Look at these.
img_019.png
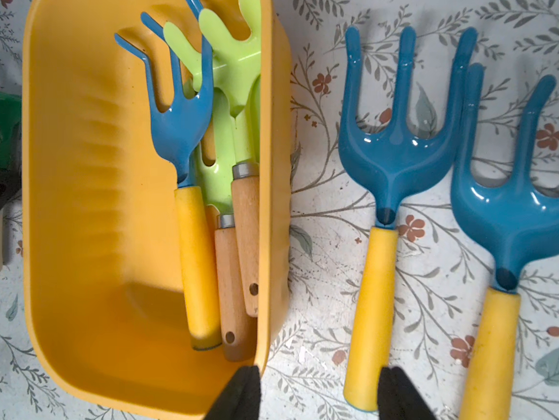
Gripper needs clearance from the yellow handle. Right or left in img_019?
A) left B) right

A

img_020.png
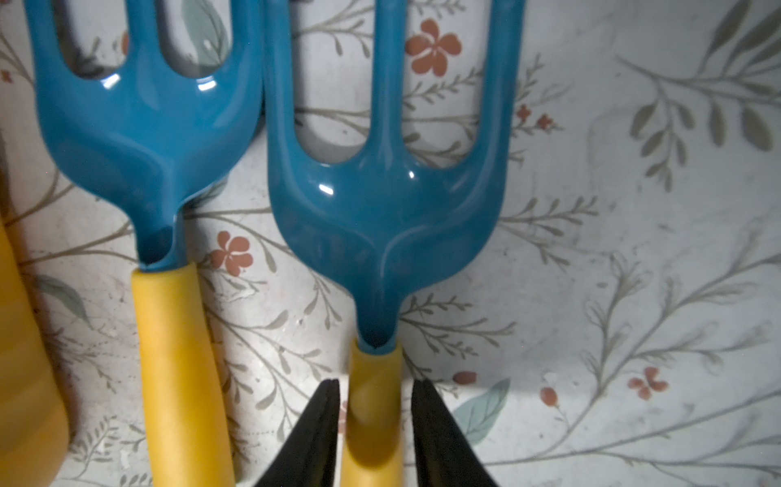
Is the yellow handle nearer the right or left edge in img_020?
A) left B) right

A

